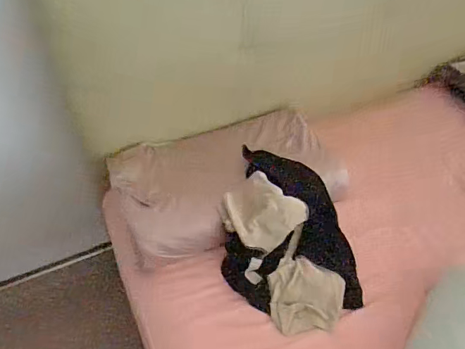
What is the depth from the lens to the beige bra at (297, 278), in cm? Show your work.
Opposite edges: (250, 175), (327, 331)
Actual size parallel to the image plane ~ 40.5 cm
Size in pixels = sqrt((327 - 250)**2 + (331 - 175)**2) = 174 px
Focal length ~ 400 px
Distance from the camera = focal length * actual size / size in pixels = 400 * 40.5 / 174 = 93.1 cm
